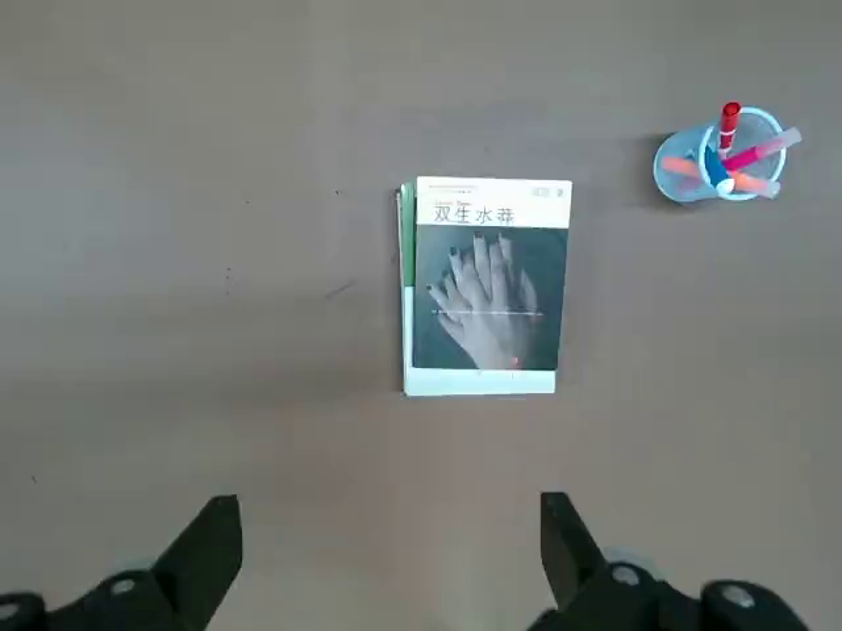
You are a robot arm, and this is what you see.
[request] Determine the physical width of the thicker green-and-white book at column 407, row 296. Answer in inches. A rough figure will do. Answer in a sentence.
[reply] The thicker green-and-white book at column 407, row 296 measures 7 inches across.
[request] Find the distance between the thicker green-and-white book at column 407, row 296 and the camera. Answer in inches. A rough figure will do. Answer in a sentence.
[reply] Seen from the camera, the thicker green-and-white book at column 407, row 296 lies at a depth of 23 inches.
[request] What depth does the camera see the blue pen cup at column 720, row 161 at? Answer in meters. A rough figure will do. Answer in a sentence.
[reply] The estimated depth of the blue pen cup at column 720, row 161 from the camera is 0.53 meters.
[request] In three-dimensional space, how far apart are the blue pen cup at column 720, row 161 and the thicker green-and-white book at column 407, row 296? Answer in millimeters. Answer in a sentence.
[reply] A string stretched from the blue pen cup at column 720, row 161 to the thicker green-and-white book at column 407, row 296 would measure 362 millimeters.
